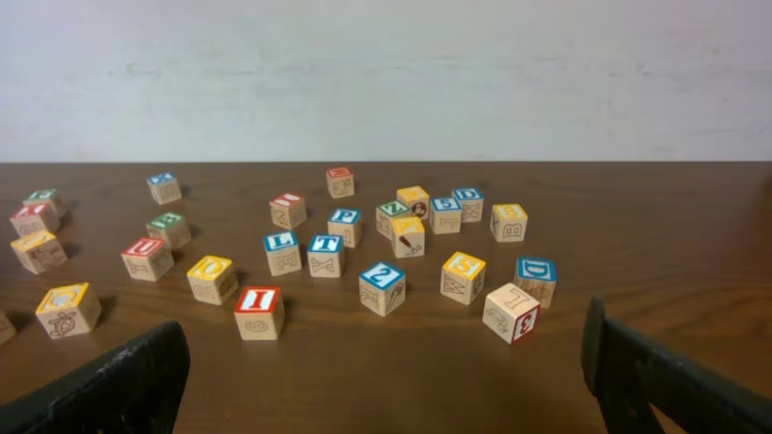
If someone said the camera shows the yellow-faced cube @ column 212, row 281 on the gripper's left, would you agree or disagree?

agree

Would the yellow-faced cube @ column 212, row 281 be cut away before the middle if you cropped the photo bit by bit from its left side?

yes

